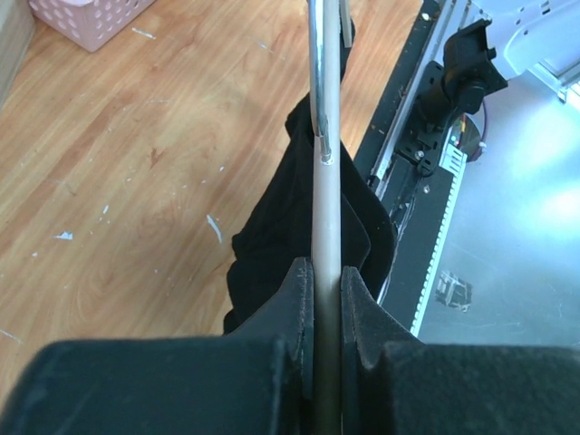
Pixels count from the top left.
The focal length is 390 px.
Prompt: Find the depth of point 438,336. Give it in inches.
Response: 18.8 inches

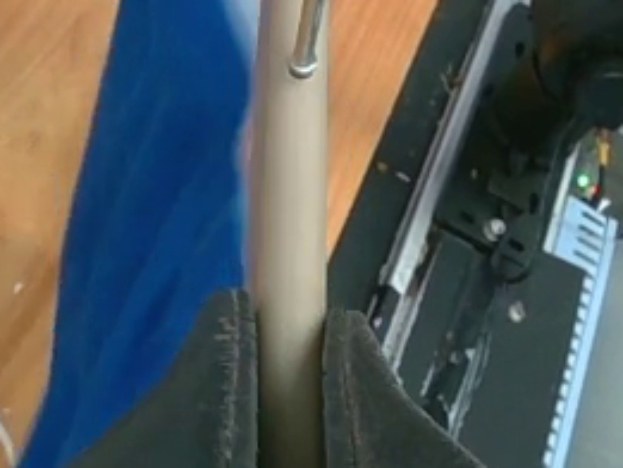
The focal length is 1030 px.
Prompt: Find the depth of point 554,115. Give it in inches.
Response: 23.4 inches

